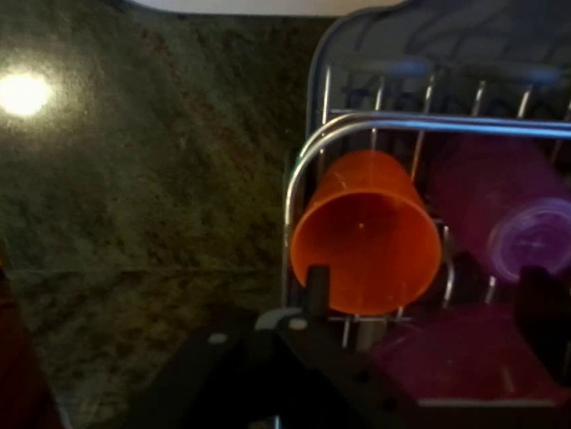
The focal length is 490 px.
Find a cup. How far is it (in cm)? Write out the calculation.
Pixel: (506, 205)
Opposite edges: (455, 241), (553, 170)
Size in the image = sqrt((553 - 455)^2 + (241 - 170)^2) = 121 px
Real size: about 6.6 cm
Distance from the camera = focal length * real size / size in the image = 490 * 6.6 / 121 = 26.7 cm
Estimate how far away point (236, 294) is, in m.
0.430
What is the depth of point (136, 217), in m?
0.382
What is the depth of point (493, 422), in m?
0.091
